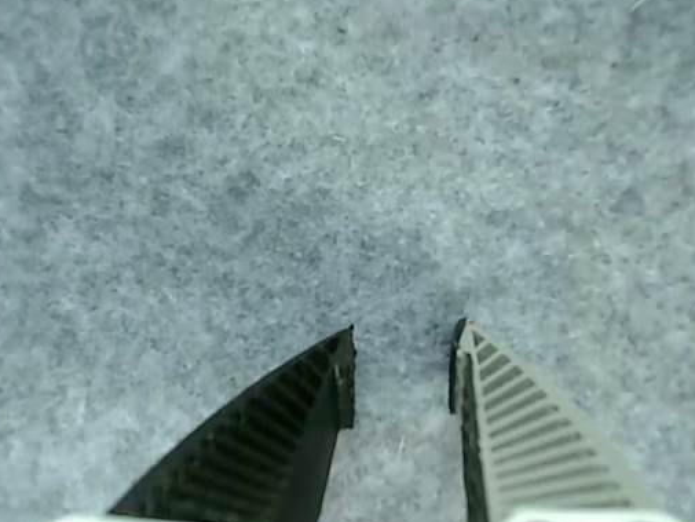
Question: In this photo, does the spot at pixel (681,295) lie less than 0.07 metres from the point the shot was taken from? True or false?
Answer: False

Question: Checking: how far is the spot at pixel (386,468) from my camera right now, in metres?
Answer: 0.129 metres

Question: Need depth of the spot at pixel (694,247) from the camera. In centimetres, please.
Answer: 11.5 centimetres

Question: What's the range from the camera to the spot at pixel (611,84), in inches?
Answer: 4.5 inches

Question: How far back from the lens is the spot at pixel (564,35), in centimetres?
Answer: 11.3 centimetres

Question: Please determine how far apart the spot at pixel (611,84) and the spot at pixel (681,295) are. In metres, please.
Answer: 0.042 metres

